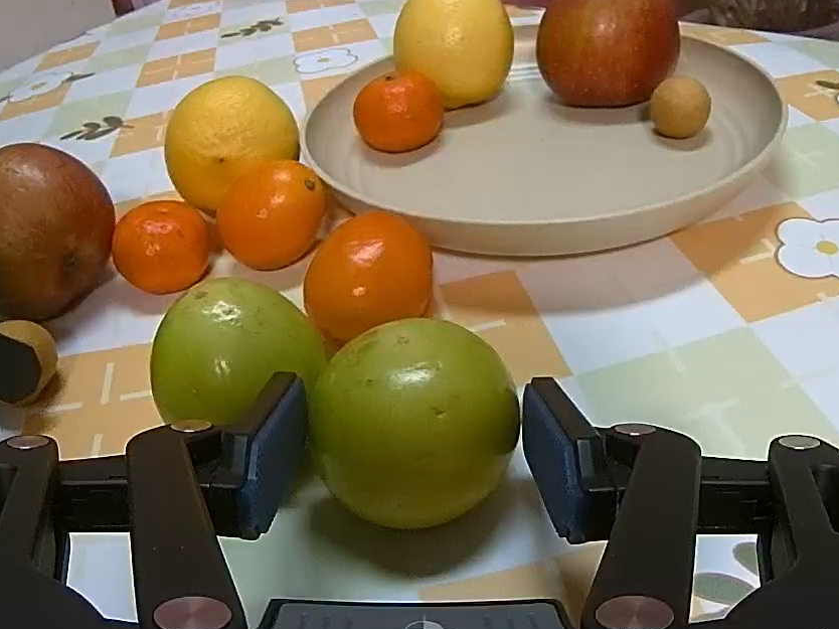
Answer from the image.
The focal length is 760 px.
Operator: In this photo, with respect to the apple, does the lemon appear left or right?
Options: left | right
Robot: left
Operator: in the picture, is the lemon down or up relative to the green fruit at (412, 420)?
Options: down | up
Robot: up
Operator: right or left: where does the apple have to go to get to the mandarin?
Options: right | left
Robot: left
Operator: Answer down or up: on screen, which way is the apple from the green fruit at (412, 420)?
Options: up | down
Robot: up
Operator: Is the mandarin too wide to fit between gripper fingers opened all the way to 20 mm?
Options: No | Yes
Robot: Yes
